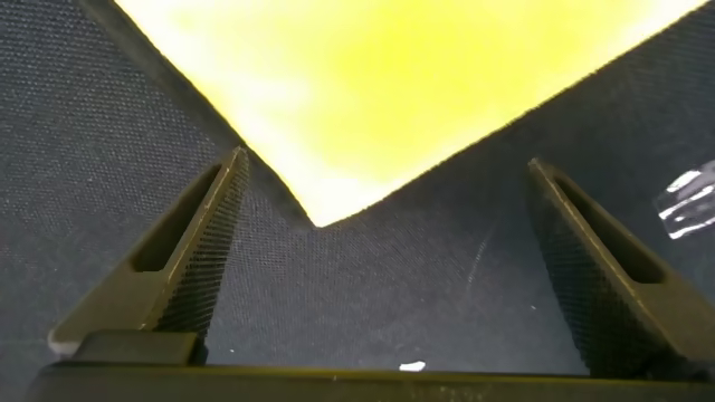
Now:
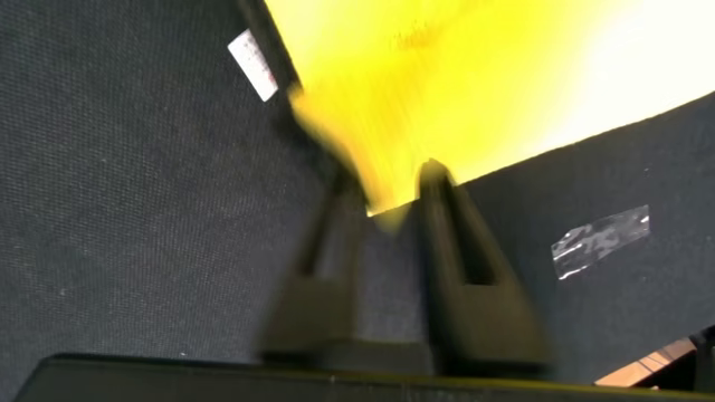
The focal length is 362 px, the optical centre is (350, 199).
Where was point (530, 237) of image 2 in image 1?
[618, 191]
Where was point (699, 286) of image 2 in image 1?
out of view
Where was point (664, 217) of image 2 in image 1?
out of view
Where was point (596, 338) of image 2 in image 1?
out of view
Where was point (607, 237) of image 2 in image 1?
out of view
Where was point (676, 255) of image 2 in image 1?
out of view
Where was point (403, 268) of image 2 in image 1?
[446, 247]
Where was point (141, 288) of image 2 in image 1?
hidden
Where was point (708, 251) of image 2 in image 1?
out of view
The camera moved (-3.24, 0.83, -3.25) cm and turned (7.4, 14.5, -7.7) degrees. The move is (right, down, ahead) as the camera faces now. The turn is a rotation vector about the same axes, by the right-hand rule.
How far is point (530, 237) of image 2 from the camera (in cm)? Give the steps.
In image 1: (618, 191)
Lens distortion: small
Without the rotation = (618, 191) rotated by (-7.4, -14.5, 7.7) degrees = (494, 262)
Shift in x = 494 - 530 = -36 px
Pixels from centre = 494 - 350 = 144 px
Depth = (focal length * move right - pixels from centre * move ahead) / shift = (362 * (-3.24) - 144 * (-3.25)) / (-36) = (-1172.88 - (-468)) / (-36) = -704.88 / (-36) = 19.6 cm
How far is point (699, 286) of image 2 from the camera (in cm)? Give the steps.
In image 1: out of view, so can't triangulate
Estimated depth ~ 24.4 cm
